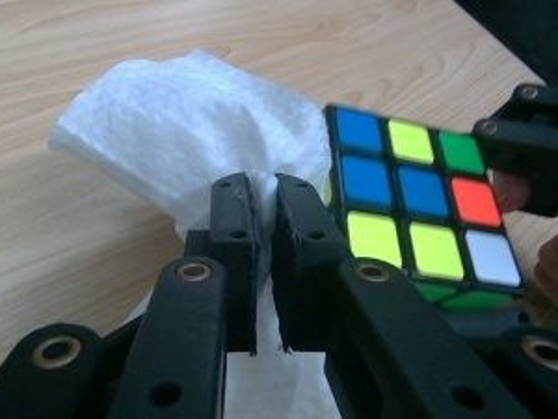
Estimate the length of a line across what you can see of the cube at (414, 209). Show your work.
True size ≈ 6.2 cm
Edge pixels: (384, 117), (447, 308)
Size in the image = √((447 − 384)² + (308 − 117)²) = 201 px
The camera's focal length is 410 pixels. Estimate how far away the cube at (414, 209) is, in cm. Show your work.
Distance from the camera = focal length × true size / size in the image = 410 × 6.2 / 201 = 12.6 cm
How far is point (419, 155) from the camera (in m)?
0.127
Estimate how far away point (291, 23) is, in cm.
28.5
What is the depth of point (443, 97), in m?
0.298
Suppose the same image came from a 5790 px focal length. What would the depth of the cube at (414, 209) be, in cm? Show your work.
Distance from the camera = focal length × true size / size in the image = 5790 × 6.2 / 201 = 178.6 cm
